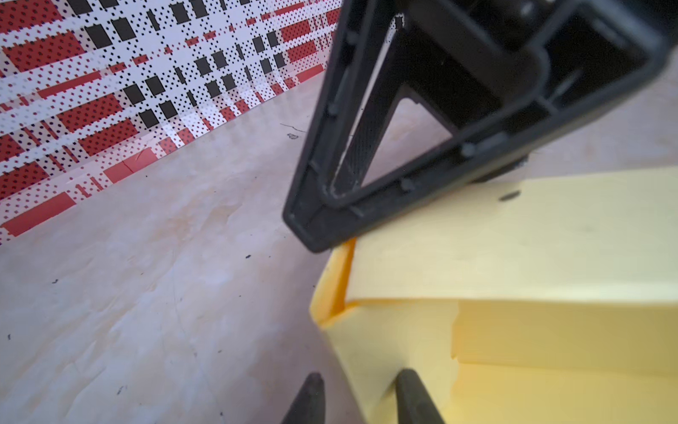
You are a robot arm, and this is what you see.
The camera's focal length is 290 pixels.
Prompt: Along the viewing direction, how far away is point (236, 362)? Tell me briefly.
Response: Looking through the camera, point (236, 362) is about 17.1cm away.

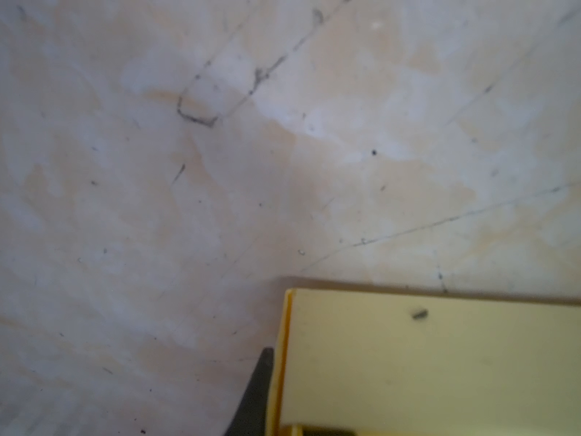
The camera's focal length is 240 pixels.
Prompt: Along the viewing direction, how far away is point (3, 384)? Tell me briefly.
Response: Looking through the camera, point (3, 384) is about 18.3cm away.

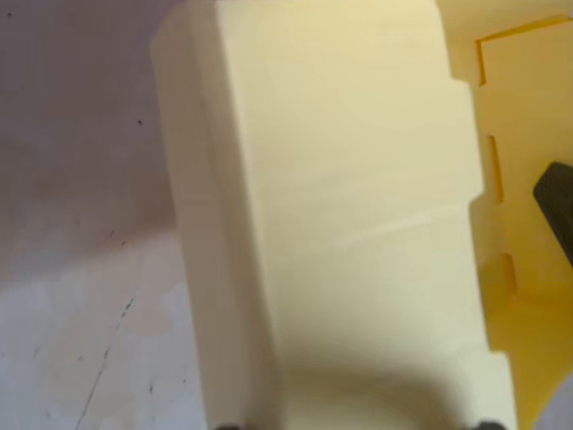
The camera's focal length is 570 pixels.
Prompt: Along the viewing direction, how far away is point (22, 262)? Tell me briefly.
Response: Looking through the camera, point (22, 262) is about 19.5cm away.

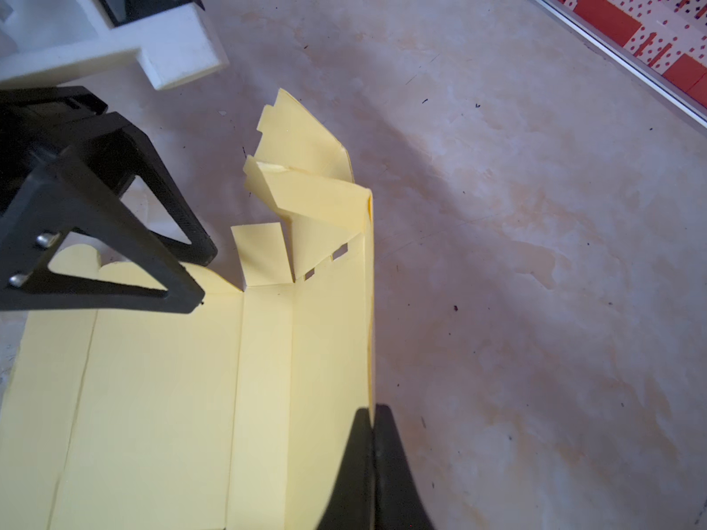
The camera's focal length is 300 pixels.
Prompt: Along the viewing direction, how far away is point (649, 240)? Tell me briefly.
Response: Looking through the camera, point (649, 240) is about 22.4cm away.

